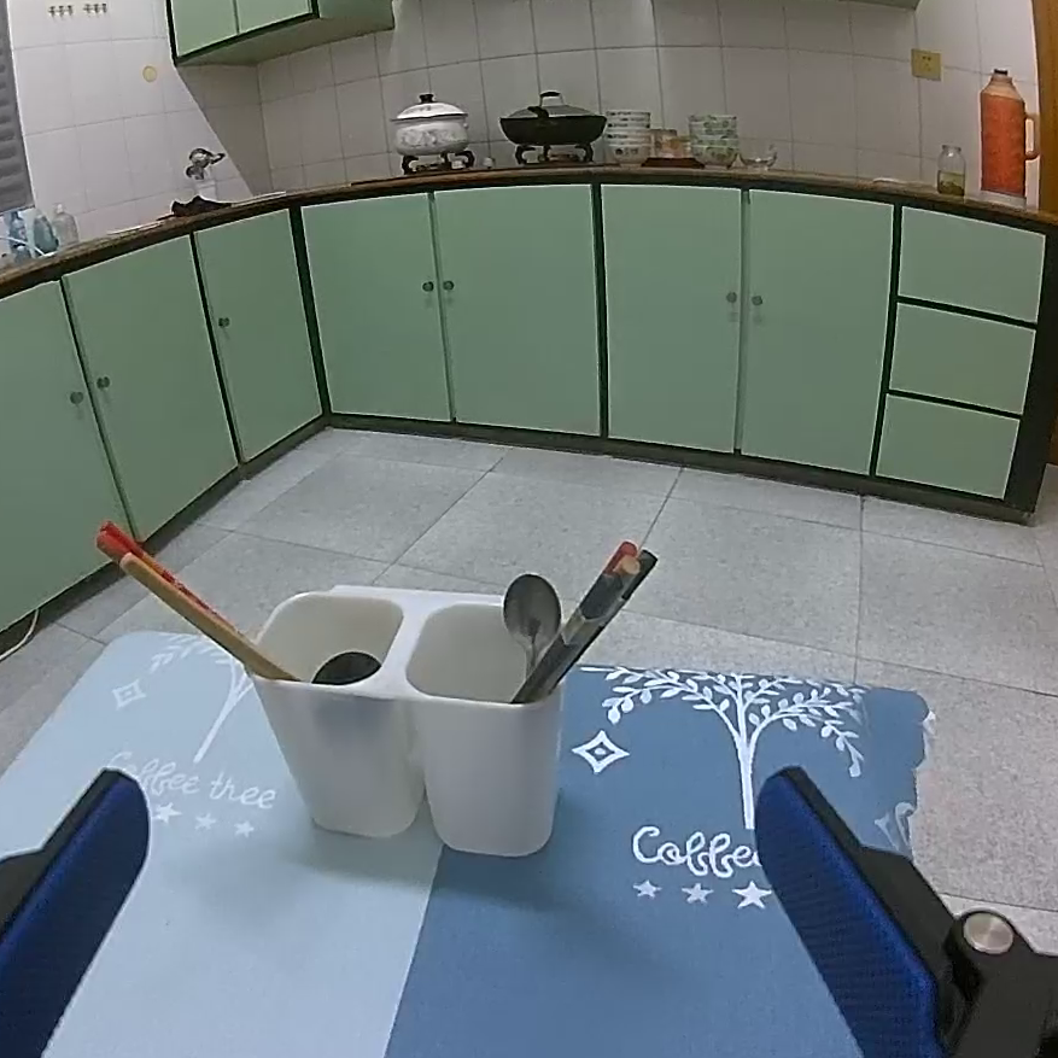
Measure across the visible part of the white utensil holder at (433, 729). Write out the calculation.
True size ≈ 14.3 cm
Opposite edges: (264, 705), (560, 731)
Apparent size = sqrt((560 - 264)^2 + (731 - 705)^2) = 297 px
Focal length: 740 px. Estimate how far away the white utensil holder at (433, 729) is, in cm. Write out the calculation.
Depth = focal length * true size / apparent size = 740 * 14.3 / 297 = 35.6 cm
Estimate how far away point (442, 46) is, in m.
2.027
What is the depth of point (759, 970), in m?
0.299
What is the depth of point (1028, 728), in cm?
98.4
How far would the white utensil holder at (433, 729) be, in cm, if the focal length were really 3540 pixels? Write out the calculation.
Depth = focal length * true size / apparent size = 3540 * 14.3 / 297 = 170.4 cm
